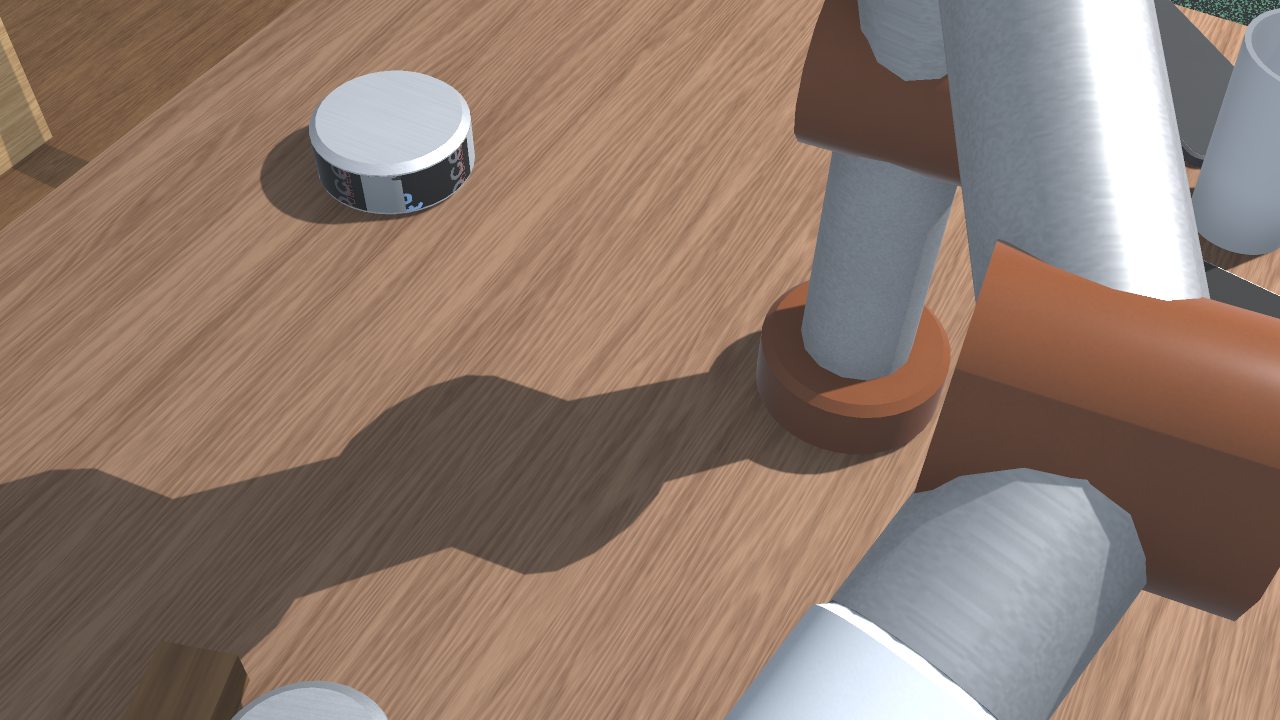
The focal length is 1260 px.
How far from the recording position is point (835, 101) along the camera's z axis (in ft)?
1.456

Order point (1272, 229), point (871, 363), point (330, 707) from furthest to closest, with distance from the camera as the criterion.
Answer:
point (1272, 229), point (871, 363), point (330, 707)

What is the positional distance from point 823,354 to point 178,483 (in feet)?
0.951

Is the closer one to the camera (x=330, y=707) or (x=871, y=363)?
(x=330, y=707)

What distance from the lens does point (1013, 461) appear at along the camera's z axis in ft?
0.848

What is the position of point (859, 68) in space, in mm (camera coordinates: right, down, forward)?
(76, -101, 436)

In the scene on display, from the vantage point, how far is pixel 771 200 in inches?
26.80

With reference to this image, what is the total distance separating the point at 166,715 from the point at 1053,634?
34.3cm

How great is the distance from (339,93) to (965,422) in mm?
501

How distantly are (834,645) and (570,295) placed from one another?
1.301 feet

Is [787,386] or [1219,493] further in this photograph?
[787,386]

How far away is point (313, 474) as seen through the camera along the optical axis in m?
0.561

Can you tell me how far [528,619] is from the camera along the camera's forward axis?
1.696 ft

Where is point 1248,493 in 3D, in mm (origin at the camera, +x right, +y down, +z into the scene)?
(119, 26, 246)

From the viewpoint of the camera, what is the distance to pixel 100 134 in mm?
1996

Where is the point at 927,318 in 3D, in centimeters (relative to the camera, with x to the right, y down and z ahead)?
(13.2, -1.9, 58.1)

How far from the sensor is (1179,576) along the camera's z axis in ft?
0.851

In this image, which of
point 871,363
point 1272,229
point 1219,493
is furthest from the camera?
point 1272,229

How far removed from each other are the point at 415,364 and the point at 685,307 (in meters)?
0.136

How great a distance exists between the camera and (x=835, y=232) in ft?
1.657

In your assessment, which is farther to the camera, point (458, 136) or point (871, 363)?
point (458, 136)

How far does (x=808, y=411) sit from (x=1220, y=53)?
39.9cm

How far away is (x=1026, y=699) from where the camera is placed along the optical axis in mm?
251
